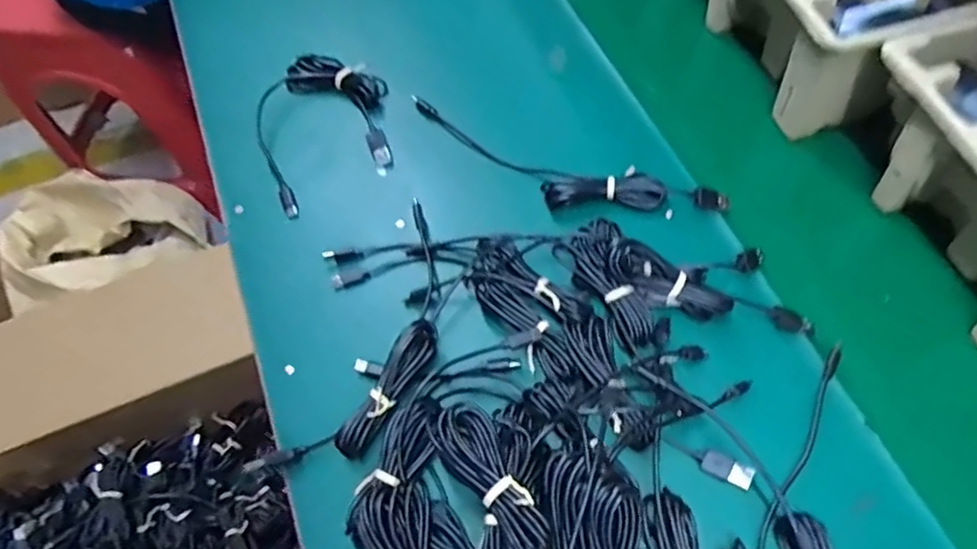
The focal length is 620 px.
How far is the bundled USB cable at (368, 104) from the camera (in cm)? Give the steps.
Endpoints: (298, 56), (298, 216)
Actual span: about 12.8 cm
Apparent span = 216 - 56 = 160 px
Depth = focal length * actual span / apparent span = 620 * 12.8 / 160 = 49.6 cm
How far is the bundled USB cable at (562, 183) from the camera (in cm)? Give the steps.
Endpoints: (420, 113), (729, 208)
Actual span: about 24.9 cm
Apparent span = sqrt((729 - 420)^2 + (208 - 113)^2) = 323 px
Depth = focal length * actual span / apparent span = 620 * 24.9 / 323 = 47.8 cm
